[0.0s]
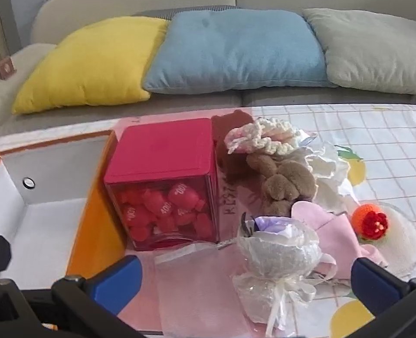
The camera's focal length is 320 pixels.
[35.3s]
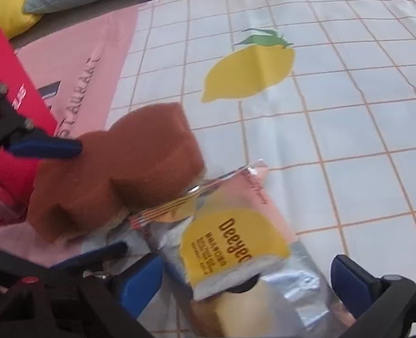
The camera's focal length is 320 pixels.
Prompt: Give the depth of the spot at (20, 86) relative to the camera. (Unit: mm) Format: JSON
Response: {"estimate_mm": 243}

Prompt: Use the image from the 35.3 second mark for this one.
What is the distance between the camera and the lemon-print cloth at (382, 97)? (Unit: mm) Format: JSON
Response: {"estimate_mm": 230}

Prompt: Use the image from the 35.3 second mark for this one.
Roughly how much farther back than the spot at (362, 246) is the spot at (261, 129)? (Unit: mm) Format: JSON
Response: {"estimate_mm": 69}

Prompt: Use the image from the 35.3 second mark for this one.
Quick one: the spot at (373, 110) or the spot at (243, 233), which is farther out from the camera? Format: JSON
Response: {"estimate": "spot at (373, 110)"}

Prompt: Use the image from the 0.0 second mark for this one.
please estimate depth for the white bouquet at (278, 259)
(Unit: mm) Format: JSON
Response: {"estimate_mm": 276}

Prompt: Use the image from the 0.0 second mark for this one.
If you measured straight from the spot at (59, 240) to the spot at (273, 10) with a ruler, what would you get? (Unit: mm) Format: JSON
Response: {"estimate_mm": 807}

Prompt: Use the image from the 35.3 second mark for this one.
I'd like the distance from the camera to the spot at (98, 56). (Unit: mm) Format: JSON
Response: {"estimate_mm": 365}

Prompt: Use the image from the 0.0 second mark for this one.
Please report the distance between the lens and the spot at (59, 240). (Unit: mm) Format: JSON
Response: {"estimate_mm": 440}

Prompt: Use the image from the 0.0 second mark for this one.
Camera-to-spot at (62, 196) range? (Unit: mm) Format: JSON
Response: {"estimate_mm": 499}

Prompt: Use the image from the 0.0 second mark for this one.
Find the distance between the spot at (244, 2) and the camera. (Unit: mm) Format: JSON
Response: {"estimate_mm": 1198}

